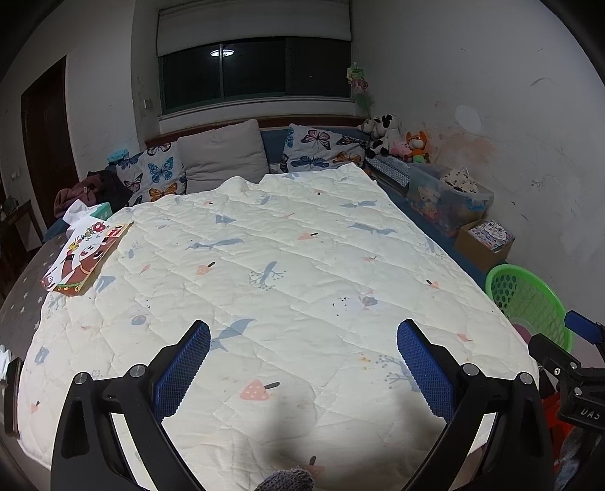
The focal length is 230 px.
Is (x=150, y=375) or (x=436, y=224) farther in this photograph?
(x=436, y=224)

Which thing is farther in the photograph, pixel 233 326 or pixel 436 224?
pixel 436 224

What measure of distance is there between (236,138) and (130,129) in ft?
3.210

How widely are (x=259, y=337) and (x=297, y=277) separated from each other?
0.105m

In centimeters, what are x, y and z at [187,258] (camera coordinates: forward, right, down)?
(36.1, -19.2, 0.1)

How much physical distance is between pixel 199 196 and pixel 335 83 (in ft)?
7.674

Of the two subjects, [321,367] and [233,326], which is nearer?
[321,367]

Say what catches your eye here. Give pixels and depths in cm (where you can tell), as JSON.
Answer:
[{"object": "cream patterned quilt", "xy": [284, 246], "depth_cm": 38.0}, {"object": "picture book", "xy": [87, 257]}]

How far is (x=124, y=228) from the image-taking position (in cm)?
44.3

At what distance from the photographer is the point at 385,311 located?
0.879ft

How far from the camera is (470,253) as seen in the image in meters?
0.802

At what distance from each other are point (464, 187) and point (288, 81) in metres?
2.055

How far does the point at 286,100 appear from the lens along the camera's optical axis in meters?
1.946

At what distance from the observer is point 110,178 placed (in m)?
1.245

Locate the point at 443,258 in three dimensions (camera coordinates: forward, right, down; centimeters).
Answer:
(34.6, 24.2, 0.2)

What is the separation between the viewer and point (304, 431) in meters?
0.160

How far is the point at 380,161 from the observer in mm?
1502

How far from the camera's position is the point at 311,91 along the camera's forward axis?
2.036 meters
